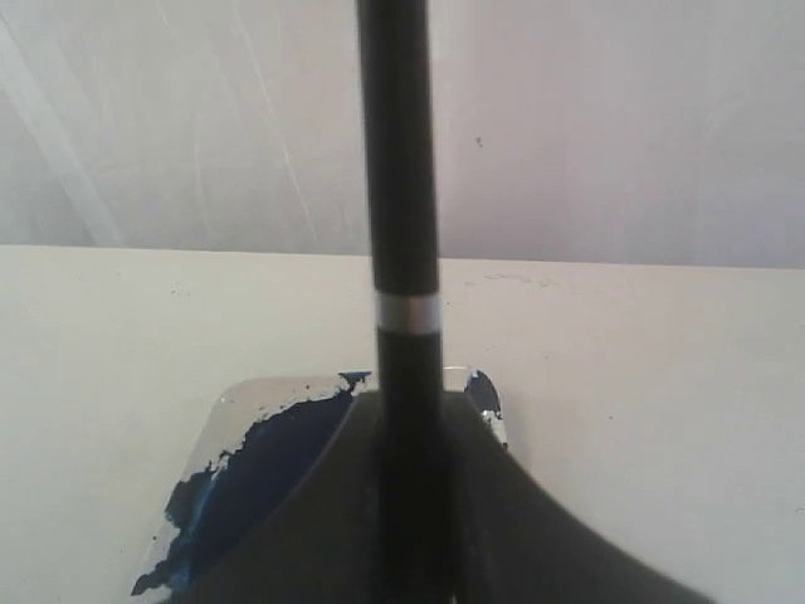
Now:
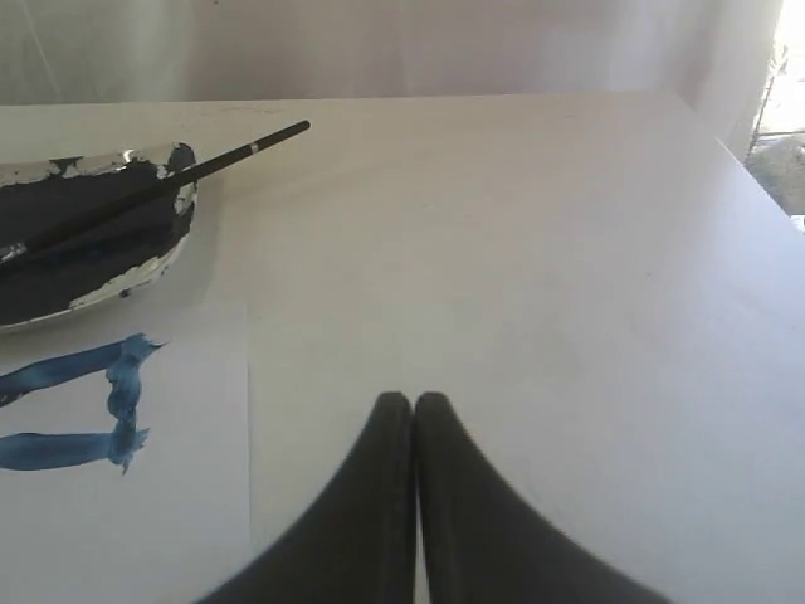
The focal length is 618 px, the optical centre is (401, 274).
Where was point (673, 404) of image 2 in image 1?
out of view
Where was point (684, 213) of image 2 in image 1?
out of view
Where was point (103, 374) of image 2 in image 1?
out of view
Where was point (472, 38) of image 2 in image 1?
[800, 196]
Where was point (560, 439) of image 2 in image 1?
out of view
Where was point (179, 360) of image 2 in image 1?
out of view
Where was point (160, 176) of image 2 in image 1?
hidden
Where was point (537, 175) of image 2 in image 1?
out of view
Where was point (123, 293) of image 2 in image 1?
out of view
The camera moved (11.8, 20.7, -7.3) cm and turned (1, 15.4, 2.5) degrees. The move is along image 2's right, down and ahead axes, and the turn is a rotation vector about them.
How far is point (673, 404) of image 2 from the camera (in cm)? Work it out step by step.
Match in image 1: out of view, so can't triangulate
Estimated depth ≈ 32.8 cm
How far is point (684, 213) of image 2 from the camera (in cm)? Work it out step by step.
Match in image 1: out of view, so can't triangulate
Estimated depth ≈ 48.8 cm
